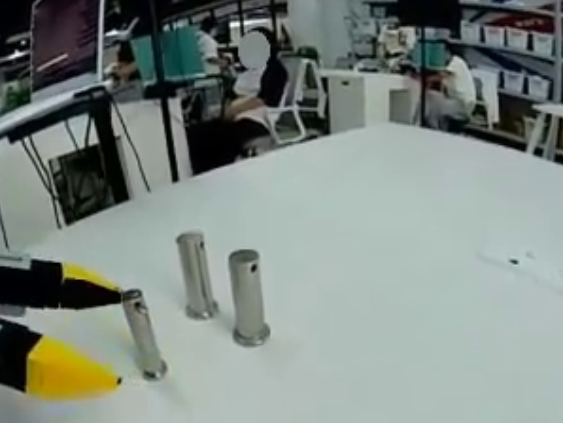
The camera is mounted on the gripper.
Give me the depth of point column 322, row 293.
318 mm
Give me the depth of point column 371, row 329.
274 mm
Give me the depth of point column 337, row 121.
3544 mm
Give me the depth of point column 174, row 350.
258 mm
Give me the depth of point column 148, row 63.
1737 mm
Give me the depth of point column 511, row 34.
4015 mm
